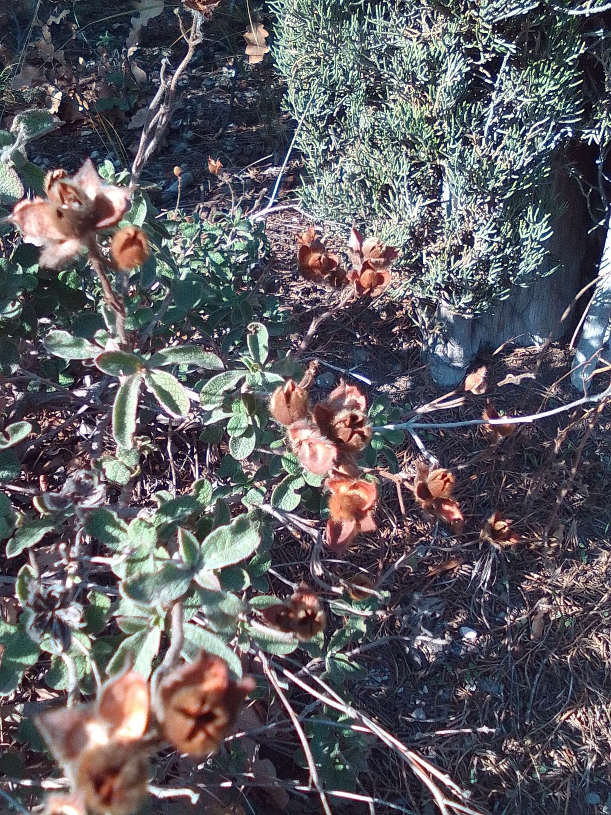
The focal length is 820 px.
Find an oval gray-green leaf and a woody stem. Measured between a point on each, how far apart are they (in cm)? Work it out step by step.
Oval gray-green leaf: pixel (126, 411), depth ≈ 20.1 cm
Woody stem: pixel (108, 292), depth ≈ 19.0 cm
Gap in the image plane ≈ 2.8 cm
Depth gap = 20.1 - 19.0 = 1.1 cm
Distance = √(gap in the image plane² + depth gap²) = √(2.8² + 1.1²) = 3.0 cm
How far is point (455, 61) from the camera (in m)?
0.28
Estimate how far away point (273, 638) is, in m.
0.20
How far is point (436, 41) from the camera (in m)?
0.28
